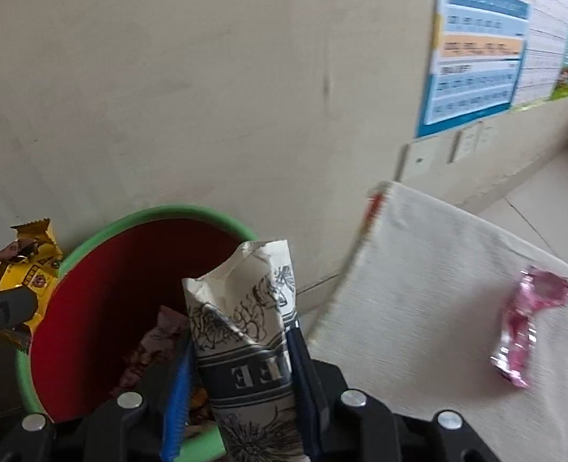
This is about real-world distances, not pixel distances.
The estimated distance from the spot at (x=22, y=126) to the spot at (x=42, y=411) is 24.4 centimeters.
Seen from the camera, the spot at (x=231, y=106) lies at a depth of 32.3 centimeters.
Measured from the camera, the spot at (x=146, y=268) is 34.4 centimeters away.
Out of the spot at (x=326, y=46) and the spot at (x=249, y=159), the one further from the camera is the spot at (x=249, y=159).
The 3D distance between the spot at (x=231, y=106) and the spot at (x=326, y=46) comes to 12.9 centimeters.
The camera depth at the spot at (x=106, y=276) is 31.8 centimeters.
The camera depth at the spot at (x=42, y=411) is 16.5 centimeters.
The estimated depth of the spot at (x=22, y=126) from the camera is 21.2 centimeters.
